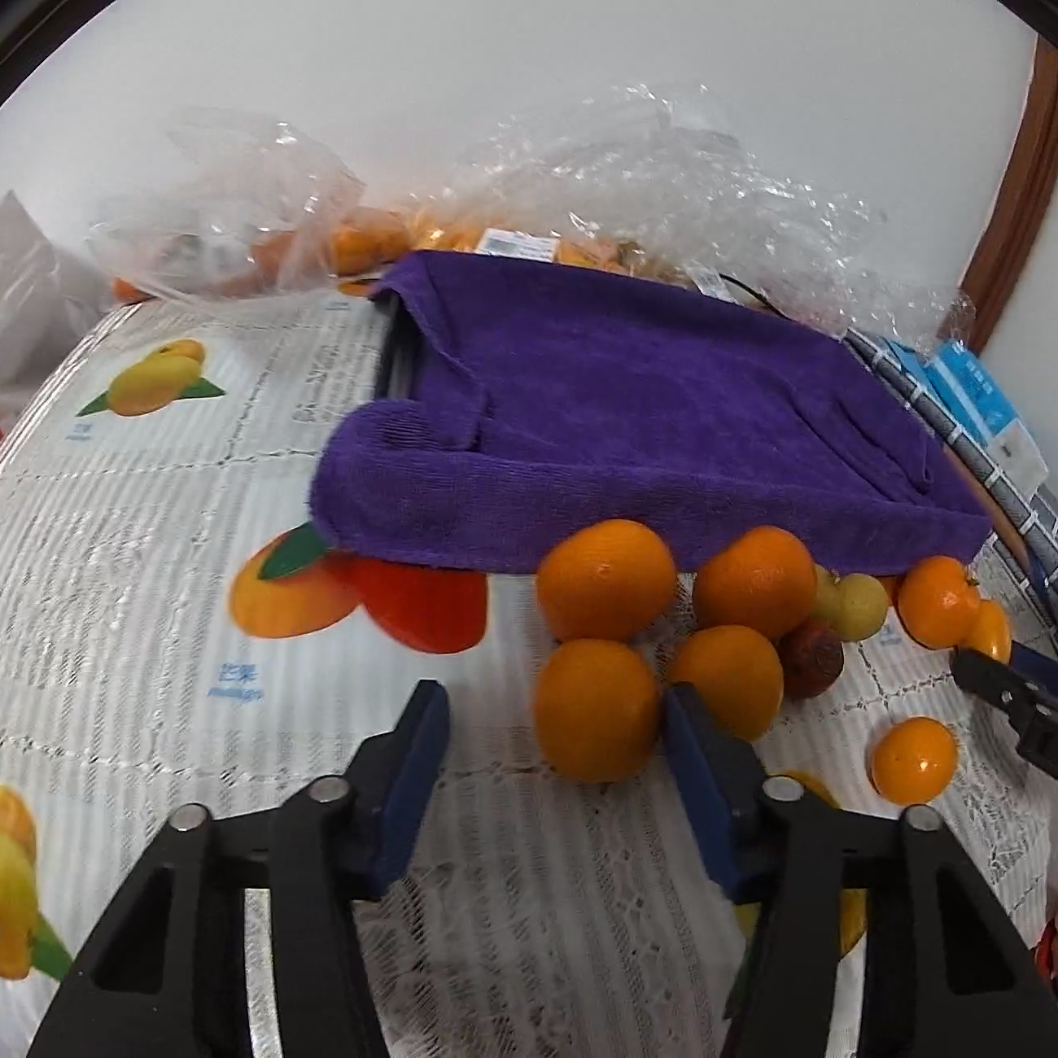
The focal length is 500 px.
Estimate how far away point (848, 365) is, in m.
0.315
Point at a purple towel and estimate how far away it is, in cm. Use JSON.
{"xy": [574, 398], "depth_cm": 22.9}
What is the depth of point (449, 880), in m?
0.099
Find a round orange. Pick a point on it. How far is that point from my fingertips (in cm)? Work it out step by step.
Where the fingertips would meet: at (553, 694), depth: about 13.1 cm
Round orange: at (596, 692), depth: about 11.0 cm
Forward = object depth - fingertip depth = 11.0 - 13.1 = -2.1 cm
Right of the fingertips: about 1.0 cm
Down from the fingertips: about -0.6 cm
Distance = sqrt(forward^2 + right^2 + down^2) = sqrt((-2.1)^2 + 1.0^2 + (-0.6)^2) = 2.4 cm
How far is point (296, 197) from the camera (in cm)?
18.1
